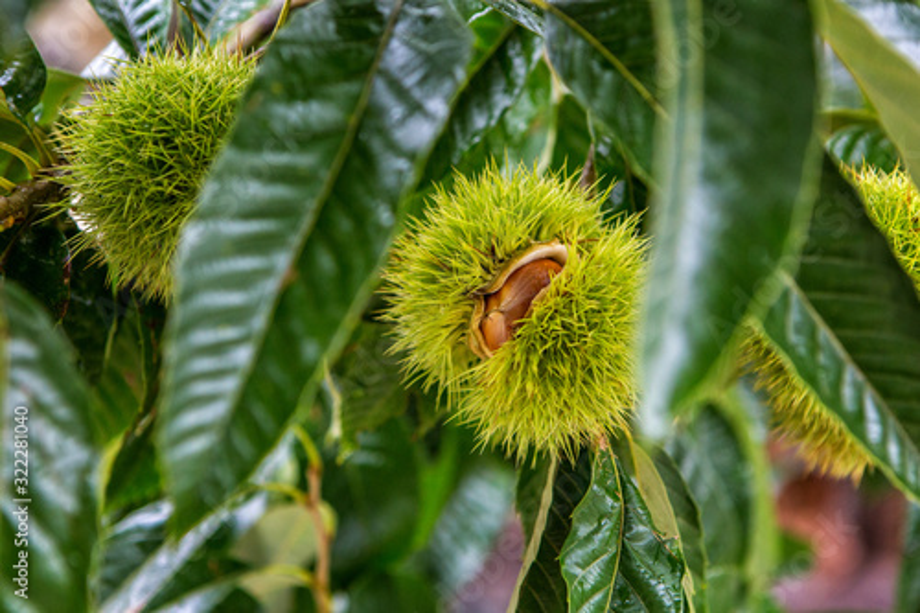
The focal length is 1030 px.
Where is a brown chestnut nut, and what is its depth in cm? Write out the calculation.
Pixel: (514, 300)
Endpoints: (484, 339), (547, 260)
Size in pixels = √((547 - 484)² + (339 - 260)²) = 101 px
Physical size ≈ 2.7 cm
Distance = focal length × physical size / size in pixels = 1030 × 2.7 / 101 = 27.5 cm
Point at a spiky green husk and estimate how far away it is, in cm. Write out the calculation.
Pixel: (558, 328)
Endpoints: (459, 177), (580, 442)
Size in pixels = √((580 - 459)² + (442 - 177)²) = 291 px
Physical size ≈ 7.8 cm
Distance = focal length × physical size / size in pixels = 1030 × 7.8 / 291 = 27.6 cm
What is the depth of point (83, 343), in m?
0.308
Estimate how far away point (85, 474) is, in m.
0.195
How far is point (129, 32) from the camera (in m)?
0.325
